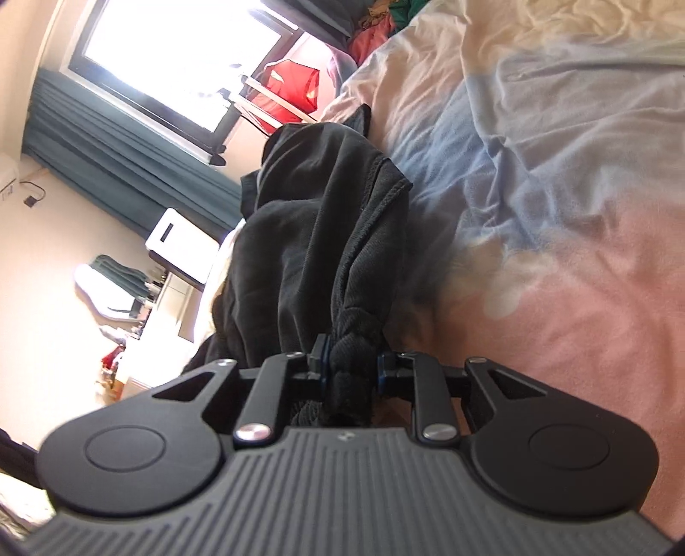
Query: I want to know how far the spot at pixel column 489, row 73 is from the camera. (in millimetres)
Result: 273 millimetres
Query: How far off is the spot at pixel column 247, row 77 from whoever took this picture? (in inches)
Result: 46.6 inches
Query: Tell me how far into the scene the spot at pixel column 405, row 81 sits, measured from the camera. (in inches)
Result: 17.4 inches
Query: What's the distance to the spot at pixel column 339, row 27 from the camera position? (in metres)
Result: 1.174 metres
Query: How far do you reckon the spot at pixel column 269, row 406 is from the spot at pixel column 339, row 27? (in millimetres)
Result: 1586 millimetres
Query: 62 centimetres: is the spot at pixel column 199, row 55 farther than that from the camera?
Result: yep
